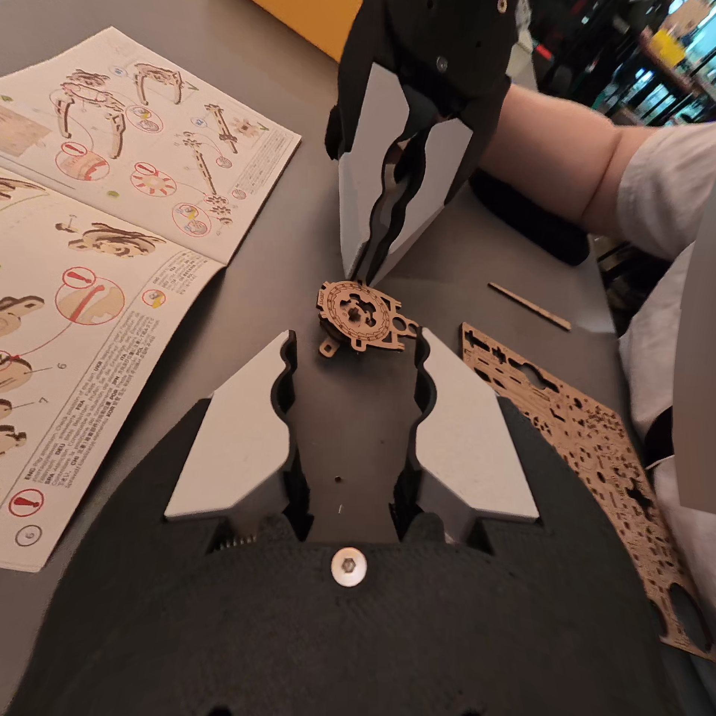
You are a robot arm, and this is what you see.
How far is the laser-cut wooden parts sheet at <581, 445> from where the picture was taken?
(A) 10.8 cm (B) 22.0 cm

B

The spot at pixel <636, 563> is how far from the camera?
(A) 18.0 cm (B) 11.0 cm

A

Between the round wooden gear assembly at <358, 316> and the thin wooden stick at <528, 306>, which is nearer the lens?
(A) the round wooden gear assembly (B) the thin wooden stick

A

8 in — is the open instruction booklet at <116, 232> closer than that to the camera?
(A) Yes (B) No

A

